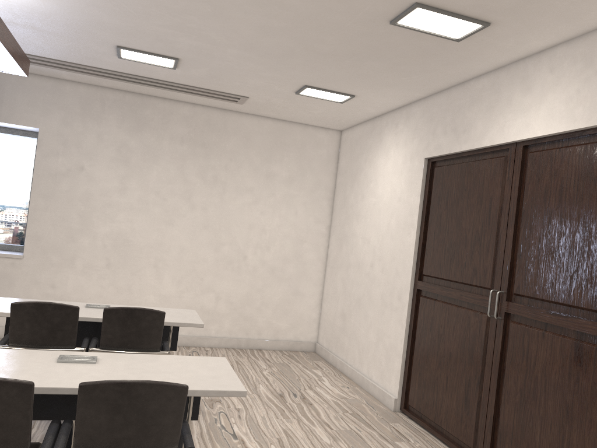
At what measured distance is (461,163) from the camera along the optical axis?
4313mm

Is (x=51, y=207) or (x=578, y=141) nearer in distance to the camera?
(x=578, y=141)

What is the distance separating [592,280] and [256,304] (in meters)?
4.27

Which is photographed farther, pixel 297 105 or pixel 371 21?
pixel 297 105

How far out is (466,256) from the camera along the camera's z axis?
409cm

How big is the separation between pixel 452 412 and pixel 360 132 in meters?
3.44

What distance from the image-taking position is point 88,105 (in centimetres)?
590

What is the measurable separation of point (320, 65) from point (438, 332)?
7.99 ft

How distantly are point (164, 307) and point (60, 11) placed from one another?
3.51 m

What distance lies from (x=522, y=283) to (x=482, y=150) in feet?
3.66

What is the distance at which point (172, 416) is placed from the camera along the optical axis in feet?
6.27

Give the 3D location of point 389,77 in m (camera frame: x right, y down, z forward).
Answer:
(0.78, -1.25, 4.43)

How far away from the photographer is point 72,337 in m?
3.20

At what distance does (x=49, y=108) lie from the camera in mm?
5781

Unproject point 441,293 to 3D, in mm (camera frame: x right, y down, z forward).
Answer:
(1196, 583, 4339)

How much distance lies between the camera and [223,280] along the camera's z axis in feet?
21.0

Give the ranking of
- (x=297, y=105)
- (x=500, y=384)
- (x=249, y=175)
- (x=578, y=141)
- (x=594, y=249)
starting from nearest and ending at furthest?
(x=594, y=249)
(x=578, y=141)
(x=500, y=384)
(x=297, y=105)
(x=249, y=175)

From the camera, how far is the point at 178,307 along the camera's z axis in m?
6.25

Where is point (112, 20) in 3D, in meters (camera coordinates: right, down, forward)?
(-1.39, -1.52, 3.85)

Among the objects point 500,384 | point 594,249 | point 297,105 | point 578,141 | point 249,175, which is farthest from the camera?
point 249,175

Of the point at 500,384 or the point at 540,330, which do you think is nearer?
the point at 540,330

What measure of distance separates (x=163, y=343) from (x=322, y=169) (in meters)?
3.75

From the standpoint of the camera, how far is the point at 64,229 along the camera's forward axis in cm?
585
